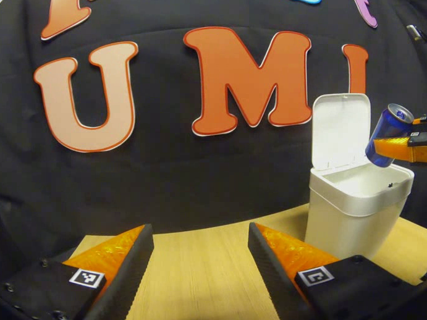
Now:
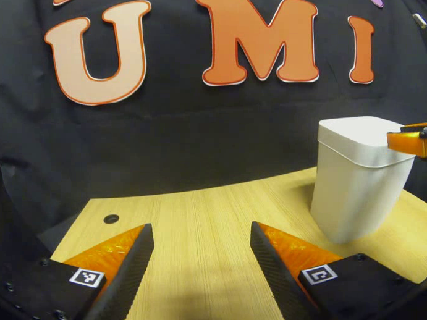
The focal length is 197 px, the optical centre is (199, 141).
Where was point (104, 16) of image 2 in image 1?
[91, 59]
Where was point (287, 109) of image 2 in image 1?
[280, 151]
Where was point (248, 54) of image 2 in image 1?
[238, 101]
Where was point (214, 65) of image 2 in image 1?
[203, 115]
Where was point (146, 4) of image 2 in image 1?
[133, 46]
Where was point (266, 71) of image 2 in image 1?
[257, 118]
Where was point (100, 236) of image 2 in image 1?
hidden
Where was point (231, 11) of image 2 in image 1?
[221, 53]
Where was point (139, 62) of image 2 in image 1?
[128, 112]
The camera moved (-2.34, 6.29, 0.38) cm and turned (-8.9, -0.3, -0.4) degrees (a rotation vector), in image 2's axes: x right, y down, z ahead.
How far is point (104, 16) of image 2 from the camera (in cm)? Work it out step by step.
In image 1: (91, 59)
Lens distortion: too large to triangulate
Depth ≈ 35.0 cm
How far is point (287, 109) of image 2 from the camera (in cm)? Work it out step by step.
In image 1: (280, 151)
Lens distortion: too large to triangulate
Depth ≈ 55.7 cm
